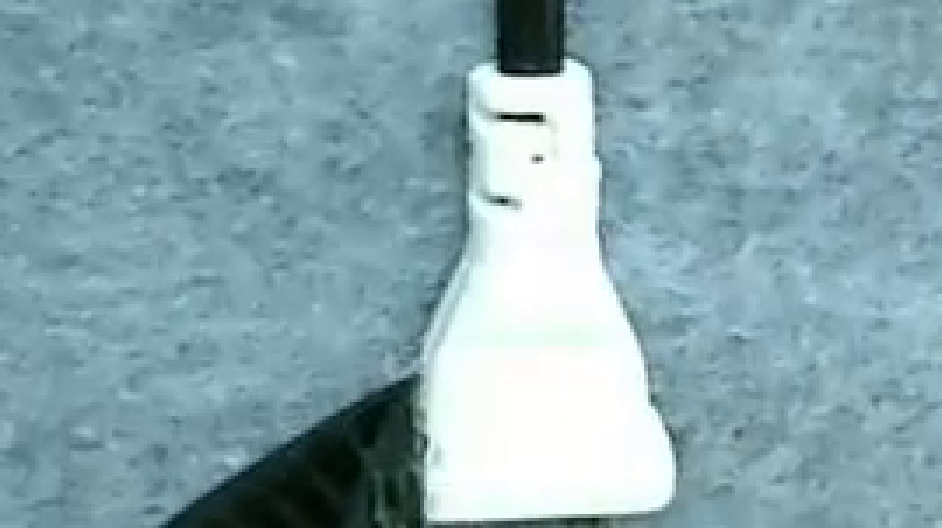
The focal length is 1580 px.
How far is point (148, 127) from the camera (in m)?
0.127
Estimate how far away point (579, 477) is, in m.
0.133
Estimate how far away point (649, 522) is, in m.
0.152
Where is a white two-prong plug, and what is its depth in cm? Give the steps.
Location: (544, 365)
Endpoints: (531, 77), (551, 520)
Apparent size = sqrt((551 - 531)^2 + (520 - 77)^2) = 443 px
Actual size: about 3.8 cm
Depth = focal length * actual size / apparent size = 1580 * 3.8 / 443 = 13.6 cm
